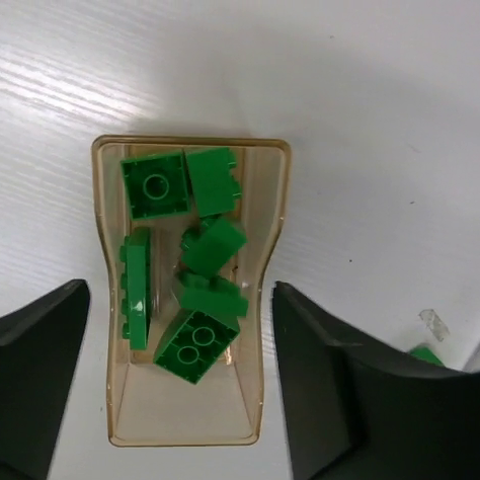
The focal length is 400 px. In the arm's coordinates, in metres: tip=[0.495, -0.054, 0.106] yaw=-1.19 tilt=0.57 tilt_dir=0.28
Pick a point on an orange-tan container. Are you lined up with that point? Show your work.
Orange-tan container: at (156, 409)
Where the gripper would land: (169, 226)
Offset right in the picture ~ -0.009 m
Offset up in the picture ~ -0.101 m
Picture right, in the arm's axes = (cos(yaw), sin(yaw)) = (cos(-1.19), sin(-1.19)) = (0.372, -0.928)
Picture up, in the arm's axes = (-sin(yaw), cos(yaw)) = (0.928, 0.372)
Move = offset right * picture right + offset up * picture up = -0.009 * (0.372, -0.928) + (-0.101) * (0.928, 0.372) = (-0.097, -0.029) m
New position = tip + move = (0.495, -0.054) + (-0.097, -0.029) = (0.398, -0.083) m
Length of the move = sqrt((-0.097)**2 + (-0.029)**2) = 0.101 m
Lined up (within 0.02 m)? 0.101 >= 0.02, so no
